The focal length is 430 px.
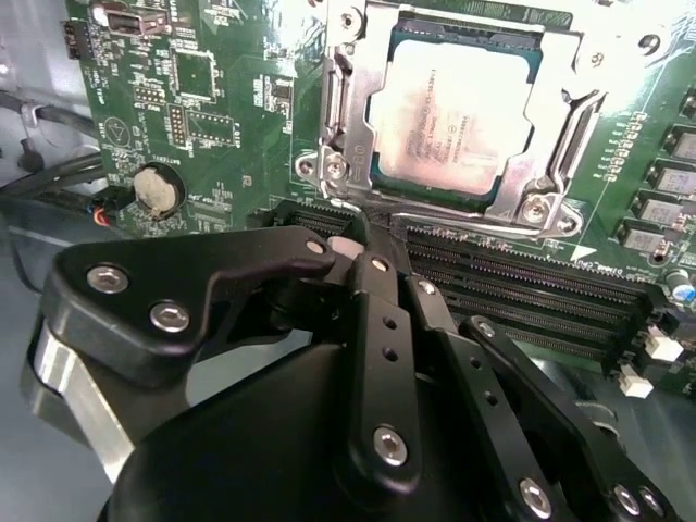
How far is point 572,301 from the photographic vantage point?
15.9 cm

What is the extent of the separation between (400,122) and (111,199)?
12.8 cm

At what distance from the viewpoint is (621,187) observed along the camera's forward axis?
135 mm

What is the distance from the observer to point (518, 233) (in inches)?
5.92

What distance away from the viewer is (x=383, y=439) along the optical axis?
0.206ft

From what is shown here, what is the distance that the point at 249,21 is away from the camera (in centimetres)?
14.0

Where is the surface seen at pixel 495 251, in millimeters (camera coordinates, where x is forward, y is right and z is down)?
(158, 55, -3)

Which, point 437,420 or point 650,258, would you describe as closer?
point 437,420

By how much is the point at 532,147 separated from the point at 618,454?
85 millimetres

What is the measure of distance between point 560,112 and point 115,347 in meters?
0.126

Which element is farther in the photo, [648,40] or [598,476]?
[648,40]

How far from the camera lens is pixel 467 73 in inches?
4.86

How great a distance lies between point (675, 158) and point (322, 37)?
0.367 ft

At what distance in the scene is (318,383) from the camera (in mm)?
77

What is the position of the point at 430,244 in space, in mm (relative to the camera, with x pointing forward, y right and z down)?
(164, 32, -6)

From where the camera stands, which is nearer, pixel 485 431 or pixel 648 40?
pixel 485 431

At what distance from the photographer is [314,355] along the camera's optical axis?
0.274ft
